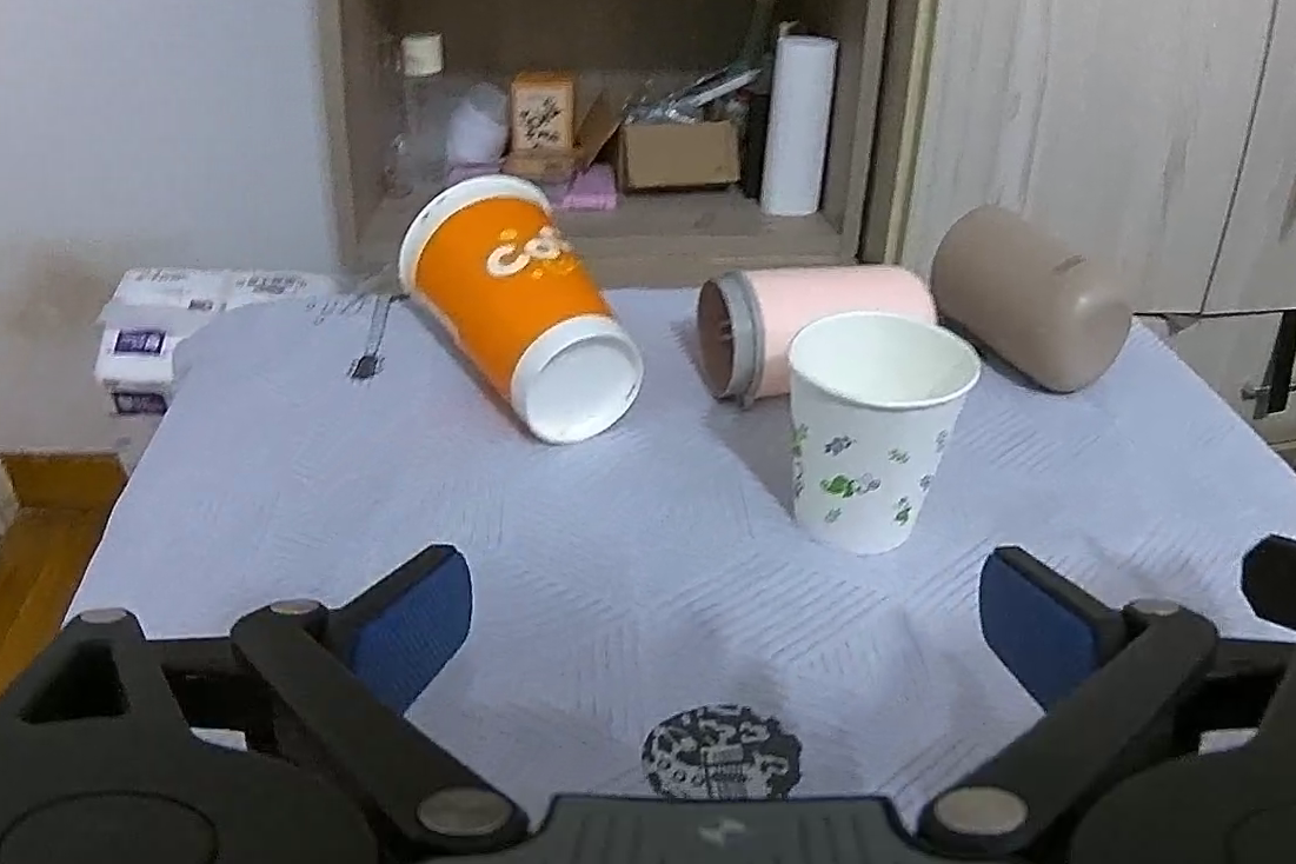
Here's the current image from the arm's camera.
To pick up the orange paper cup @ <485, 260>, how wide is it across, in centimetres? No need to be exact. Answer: 7 cm
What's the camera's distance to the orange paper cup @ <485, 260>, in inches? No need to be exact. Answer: 16 in
